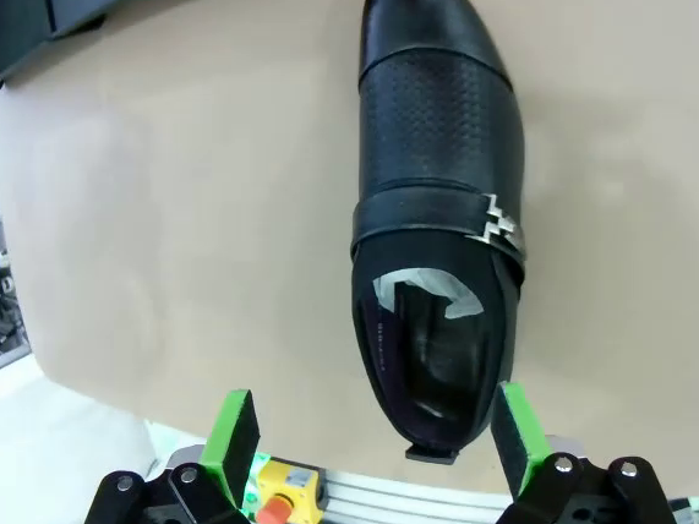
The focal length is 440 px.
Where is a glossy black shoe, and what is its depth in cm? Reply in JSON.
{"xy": [437, 239], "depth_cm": 18.6}
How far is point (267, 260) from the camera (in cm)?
32.0
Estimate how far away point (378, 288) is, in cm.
19.7
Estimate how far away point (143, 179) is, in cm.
34.0
